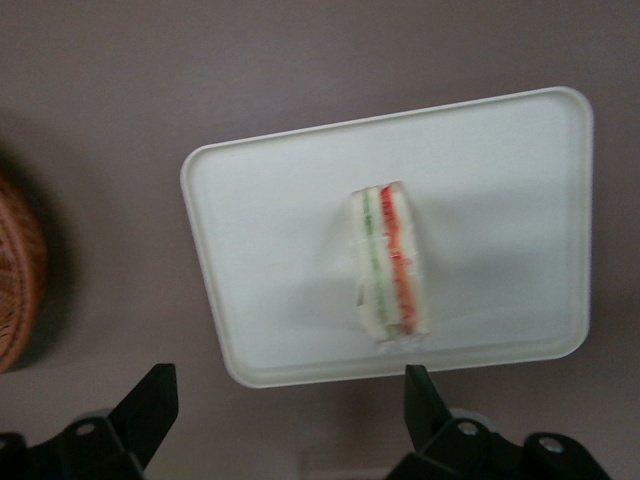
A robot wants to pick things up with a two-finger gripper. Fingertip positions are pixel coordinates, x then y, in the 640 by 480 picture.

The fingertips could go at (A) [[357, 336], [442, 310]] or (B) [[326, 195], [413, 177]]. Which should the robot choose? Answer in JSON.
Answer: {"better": "A", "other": "misses"}

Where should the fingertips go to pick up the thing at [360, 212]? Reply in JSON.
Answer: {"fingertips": [[341, 305], [440, 289]]}

